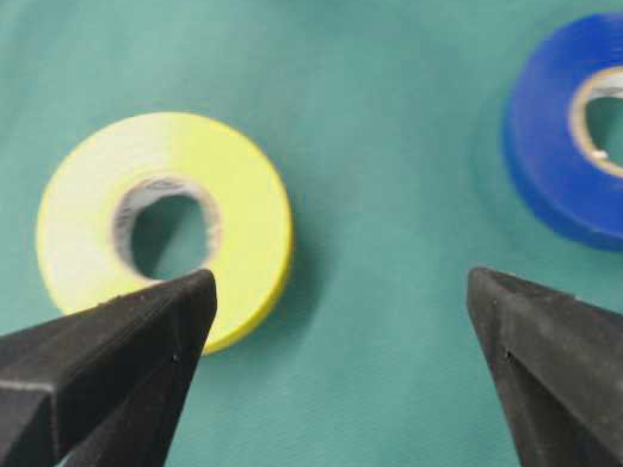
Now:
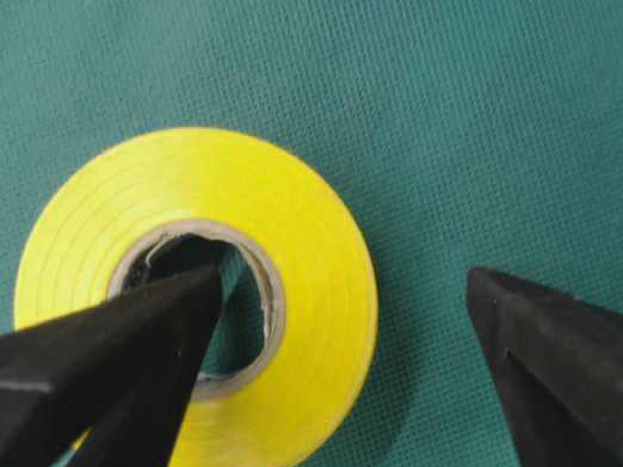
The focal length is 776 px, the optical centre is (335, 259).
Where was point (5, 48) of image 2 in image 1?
[43, 58]
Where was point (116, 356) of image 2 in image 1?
on the gripper
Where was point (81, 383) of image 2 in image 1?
on the gripper
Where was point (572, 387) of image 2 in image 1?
on the gripper
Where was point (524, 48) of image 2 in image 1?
[393, 71]
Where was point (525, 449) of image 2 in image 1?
on the gripper
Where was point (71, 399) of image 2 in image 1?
on the gripper
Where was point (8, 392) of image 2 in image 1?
on the gripper
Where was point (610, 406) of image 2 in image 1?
on the gripper
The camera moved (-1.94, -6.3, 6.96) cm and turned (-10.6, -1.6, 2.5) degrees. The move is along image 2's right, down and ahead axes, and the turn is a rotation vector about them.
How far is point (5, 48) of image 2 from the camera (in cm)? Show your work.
In image 1: (43, 58)
Lens distortion: small
Without the rotation = (43, 58) rotated by (10.6, 1.6, -2.5) degrees = (37, -88)
Disparity in y = -88 - 48 = -136 px
Pixels from centre = -88 - 259 = -347 px
Depth = (focal length · move down - pixels from centre · move ahead) / disparity = (776 · (-6.3) - (-347) · 6.96) / (-136) = (-4888.8 - (-2415.12)) / (-136) = -2473.68 / (-136) = 18.2 cm
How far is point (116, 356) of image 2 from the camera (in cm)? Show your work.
In image 1: it moves with the camera, so can't triangulate
Estimated depth ≈ 10.6 cm
